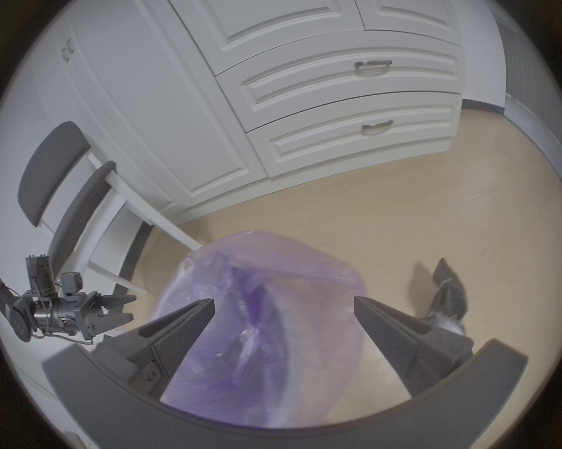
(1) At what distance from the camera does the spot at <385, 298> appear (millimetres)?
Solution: 274 millimetres
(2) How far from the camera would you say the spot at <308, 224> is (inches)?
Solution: 18.4 inches
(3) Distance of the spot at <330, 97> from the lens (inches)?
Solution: 12.7 inches
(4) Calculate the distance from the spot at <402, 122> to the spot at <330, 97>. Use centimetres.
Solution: 26.4 centimetres
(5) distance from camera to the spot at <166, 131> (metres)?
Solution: 0.364 metres
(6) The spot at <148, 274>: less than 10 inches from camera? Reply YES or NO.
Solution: NO
